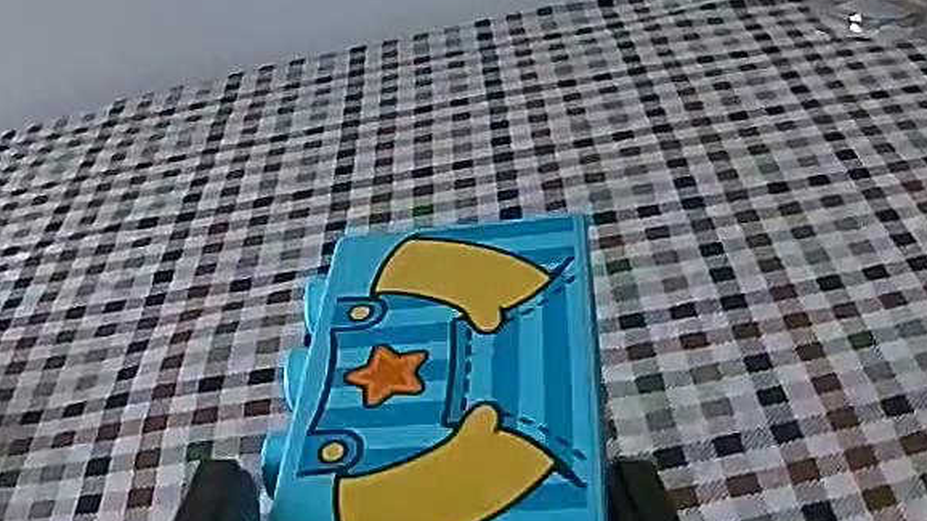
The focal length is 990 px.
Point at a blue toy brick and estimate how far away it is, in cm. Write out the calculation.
Pixel: (441, 460)
Edge pixels: (268, 475), (602, 459)
Size in the image = √((602 − 268)² + (475 − 459)²) = 334 px
Physical size ≈ 3.8 cm
Depth = focal length × physical size ÷ size in the image = 990 × 3.8 ÷ 334 = 11.3 cm
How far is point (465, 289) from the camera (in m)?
0.131
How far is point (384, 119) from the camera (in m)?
0.360
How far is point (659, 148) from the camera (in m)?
0.309
